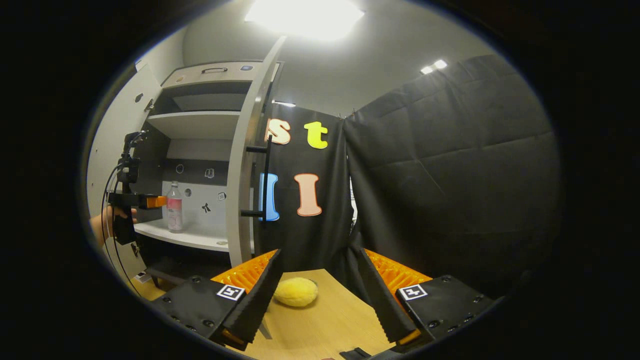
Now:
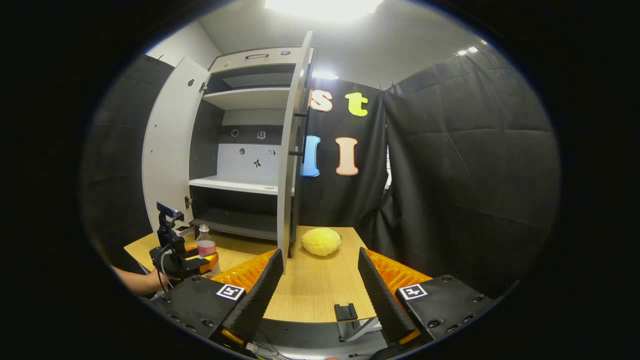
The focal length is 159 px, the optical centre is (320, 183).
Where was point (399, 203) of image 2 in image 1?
[370, 237]
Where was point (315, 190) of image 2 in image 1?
[276, 235]
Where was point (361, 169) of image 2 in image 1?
[324, 208]
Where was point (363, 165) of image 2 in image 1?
[326, 203]
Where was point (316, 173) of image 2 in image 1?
[275, 216]
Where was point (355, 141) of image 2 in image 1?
[315, 177]
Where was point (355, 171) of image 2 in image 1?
[318, 211]
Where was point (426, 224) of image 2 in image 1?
[407, 257]
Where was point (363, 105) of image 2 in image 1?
[322, 136]
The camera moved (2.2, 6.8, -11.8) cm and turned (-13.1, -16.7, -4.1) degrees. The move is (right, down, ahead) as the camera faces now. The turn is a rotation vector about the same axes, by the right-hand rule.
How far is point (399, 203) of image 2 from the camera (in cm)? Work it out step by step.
Same point in image 1: (370, 237)
Lens distortion: too large to triangulate
Depth ≈ 89.7 cm
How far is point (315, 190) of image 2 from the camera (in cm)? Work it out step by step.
Same point in image 1: (276, 235)
Lens distortion: too large to triangulate
Depth ≈ 106.6 cm
